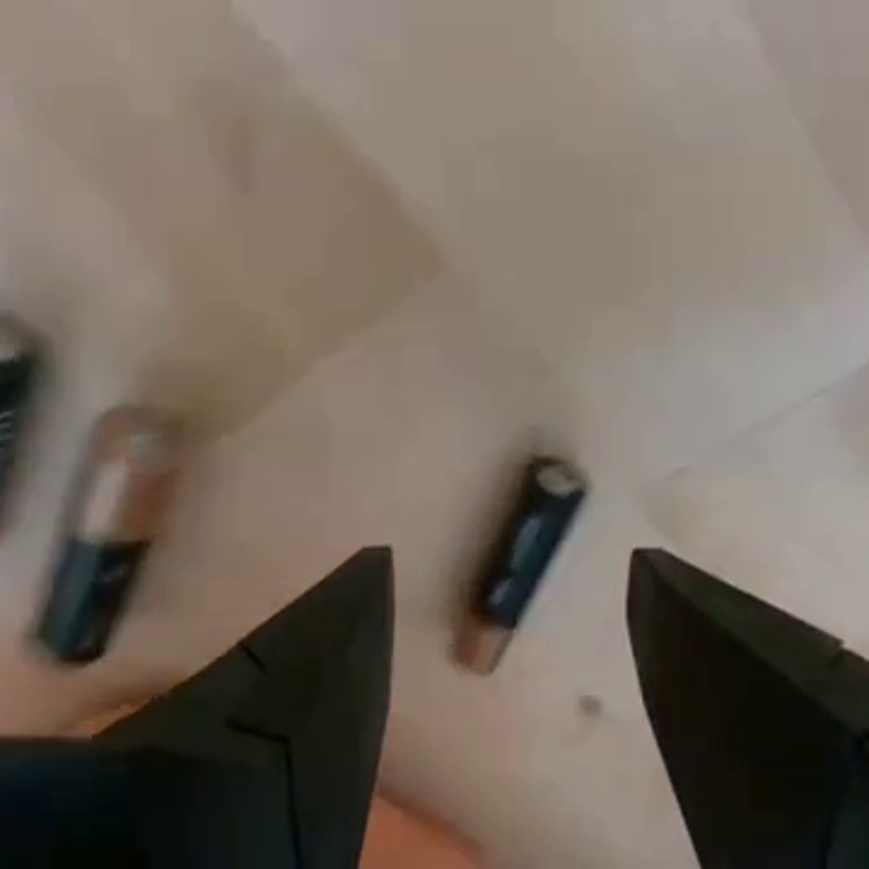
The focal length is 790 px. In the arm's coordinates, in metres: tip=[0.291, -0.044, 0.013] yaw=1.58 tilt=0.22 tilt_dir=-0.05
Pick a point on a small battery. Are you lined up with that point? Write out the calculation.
Small battery: at (520, 561)
Going straight down, the gripper lands at: (512, 492)
Gap right in the picture ~ 0.002 m
Gap up in the picture ~ -0.013 m
Picture right, in the arm's axes = (cos(yaw), sin(yaw)) = (cos(1.58), sin(1.58)) = (-0.009, 1.000)
Picture up, in the arm's axes = (-sin(yaw), cos(yaw)) = (-1.000, -0.009)
Move = gap right * picture right + gap up * picture up = 0.002 * (-0.009, 1.000) + (-0.013) * (-1.000, -0.009) = (0.013, 0.002) m
Target = tip + move = (0.291, -0.044) + (0.013, 0.002) = (0.304, -0.042) m
Distance to move = sqrt(0.013**2 + 0.002**2) = 0.013 m
Lined up (within 0.02 m)? 0.013 < 0.02, so yes
